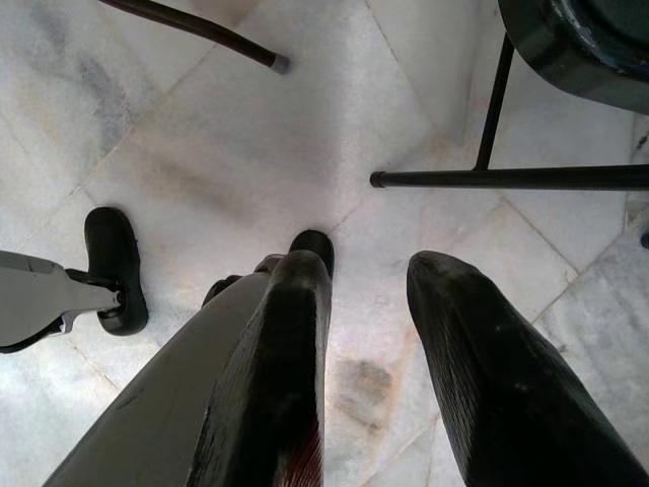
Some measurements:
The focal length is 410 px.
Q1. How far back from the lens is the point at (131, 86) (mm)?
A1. 611

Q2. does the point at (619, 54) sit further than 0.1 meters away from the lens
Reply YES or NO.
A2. YES

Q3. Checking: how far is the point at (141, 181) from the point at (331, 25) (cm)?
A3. 36.9

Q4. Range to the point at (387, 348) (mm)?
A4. 644

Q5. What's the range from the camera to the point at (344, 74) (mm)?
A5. 605

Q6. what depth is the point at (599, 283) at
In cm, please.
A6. 65.0

